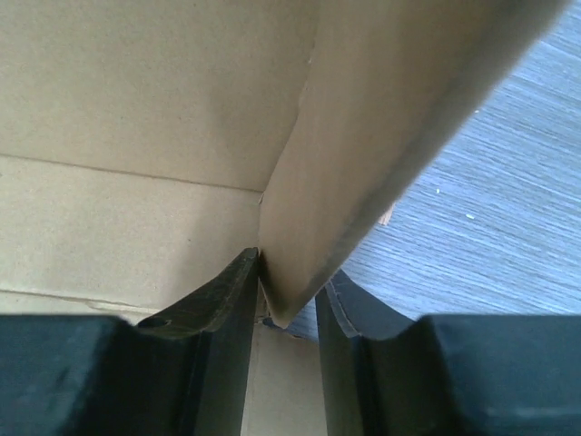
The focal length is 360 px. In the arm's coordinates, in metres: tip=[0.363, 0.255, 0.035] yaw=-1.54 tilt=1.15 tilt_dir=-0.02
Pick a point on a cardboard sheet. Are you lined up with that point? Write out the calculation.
Cardboard sheet: at (402, 68)
Going straight down, the gripper lands at: (285, 260)
Offset right in the image ≈ 0.007 m
Offset up in the image ≈ 0.014 m
Image right, in the arm's axes = (cos(yaw), sin(yaw)) = (cos(-1.54), sin(-1.54)) = (0.031, -1.000)
Image up, in the arm's axes = (-sin(yaw), cos(yaw)) = (1.000, 0.031)
Move = offset right × image right + offset up × image up = 0.007 × (0.031, -1.000) + 0.014 × (1.000, 0.031) = (0.014, -0.007) m
New position = tip + move = (0.363, 0.255) + (0.014, -0.007) = (0.377, 0.248) m
Length of the move = √(0.014² + (-0.007)²) = 0.016 m
Lined up (within 0.02 m)? 0.016 < 0.02, so yes
